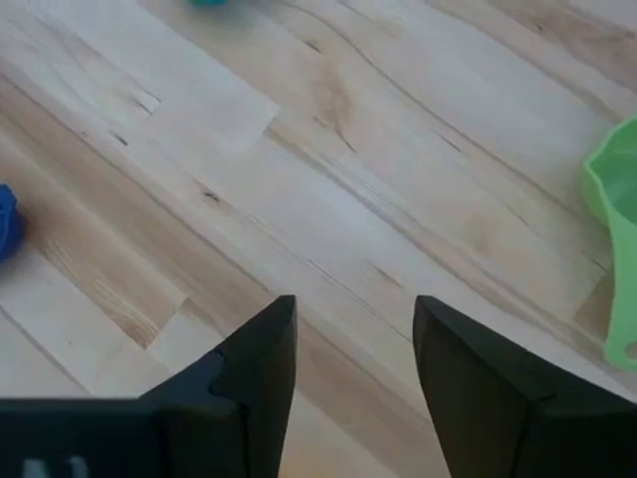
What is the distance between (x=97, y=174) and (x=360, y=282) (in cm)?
18.9

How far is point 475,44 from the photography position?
0.267m

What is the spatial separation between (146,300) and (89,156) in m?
0.107

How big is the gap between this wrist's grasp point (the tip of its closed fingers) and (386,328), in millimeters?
151

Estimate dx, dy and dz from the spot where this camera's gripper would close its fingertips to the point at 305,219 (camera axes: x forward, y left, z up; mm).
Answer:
(158, 18, 31)

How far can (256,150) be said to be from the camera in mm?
276

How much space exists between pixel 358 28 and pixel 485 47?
0.261 feet

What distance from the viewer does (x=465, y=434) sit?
3.03 inches

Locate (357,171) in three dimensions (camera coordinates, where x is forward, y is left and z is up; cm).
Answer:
(26.7, -2.4, 4.1)

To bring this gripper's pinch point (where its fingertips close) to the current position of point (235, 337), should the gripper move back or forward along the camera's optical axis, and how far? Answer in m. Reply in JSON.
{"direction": "back", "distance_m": 0.029}

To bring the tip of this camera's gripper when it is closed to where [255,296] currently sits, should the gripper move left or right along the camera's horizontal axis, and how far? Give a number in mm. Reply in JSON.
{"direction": "left", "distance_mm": 49}

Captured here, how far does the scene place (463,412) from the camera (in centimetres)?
7.7

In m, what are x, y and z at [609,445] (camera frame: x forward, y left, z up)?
(0.044, -0.030, -0.021)

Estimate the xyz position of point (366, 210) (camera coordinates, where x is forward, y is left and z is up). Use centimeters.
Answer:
(26.3, -3.0, 1.7)

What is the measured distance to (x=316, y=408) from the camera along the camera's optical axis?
0.252 m

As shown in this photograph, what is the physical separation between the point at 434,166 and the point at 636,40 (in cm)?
14.1

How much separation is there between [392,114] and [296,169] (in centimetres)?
6.8

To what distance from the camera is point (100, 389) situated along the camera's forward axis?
0.269 metres

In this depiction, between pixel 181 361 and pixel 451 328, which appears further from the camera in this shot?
pixel 181 361

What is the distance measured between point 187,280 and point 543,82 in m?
0.249

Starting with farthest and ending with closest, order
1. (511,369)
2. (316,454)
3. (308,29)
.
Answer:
(308,29)
(316,454)
(511,369)

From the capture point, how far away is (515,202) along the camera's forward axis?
0.253 metres

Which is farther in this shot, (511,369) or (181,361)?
(181,361)

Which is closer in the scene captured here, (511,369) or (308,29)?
(511,369)

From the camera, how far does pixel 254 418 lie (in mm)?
63

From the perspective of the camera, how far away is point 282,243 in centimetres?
26.7

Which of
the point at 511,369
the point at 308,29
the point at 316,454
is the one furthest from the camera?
the point at 308,29
